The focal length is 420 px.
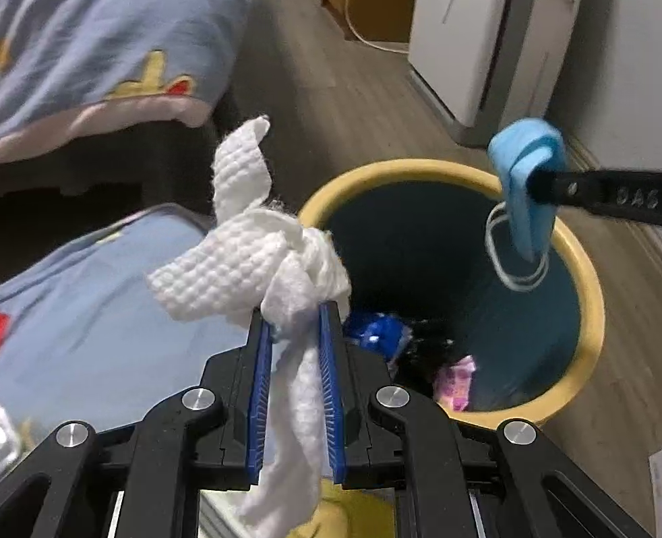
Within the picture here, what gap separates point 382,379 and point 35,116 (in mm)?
406

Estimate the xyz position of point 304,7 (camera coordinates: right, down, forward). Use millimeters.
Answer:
(-98, -1108, 1517)

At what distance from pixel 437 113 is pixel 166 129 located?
0.740 meters

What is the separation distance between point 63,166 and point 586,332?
583mm

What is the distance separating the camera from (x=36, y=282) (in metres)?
0.278

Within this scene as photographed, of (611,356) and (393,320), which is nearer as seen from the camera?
(393,320)

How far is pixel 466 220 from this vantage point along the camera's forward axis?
16.00 inches

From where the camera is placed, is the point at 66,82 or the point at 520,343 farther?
the point at 520,343

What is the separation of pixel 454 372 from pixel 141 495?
50.1 cm

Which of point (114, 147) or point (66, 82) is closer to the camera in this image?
point (66, 82)

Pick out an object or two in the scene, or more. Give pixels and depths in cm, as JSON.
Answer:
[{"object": "trash bin", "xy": [584, 284], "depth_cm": 30.6}, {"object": "blue pillow", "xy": [62, 332], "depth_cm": 26.3}, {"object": "crumpled white paper towel", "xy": [254, 253], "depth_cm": 12.1}, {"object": "mask", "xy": [526, 148], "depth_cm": 19.5}, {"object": "blue cartoon quilt", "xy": [28, 7], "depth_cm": 28.1}]

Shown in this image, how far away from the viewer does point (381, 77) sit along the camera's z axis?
109.0 cm

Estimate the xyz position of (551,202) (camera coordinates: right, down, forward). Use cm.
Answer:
(11.4, -3.1, 19.0)

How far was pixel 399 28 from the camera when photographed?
4.072ft

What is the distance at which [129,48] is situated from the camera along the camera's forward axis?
275mm

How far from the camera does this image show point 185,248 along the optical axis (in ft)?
1.056

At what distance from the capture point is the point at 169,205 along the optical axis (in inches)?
14.42

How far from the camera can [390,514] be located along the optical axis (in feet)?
0.703
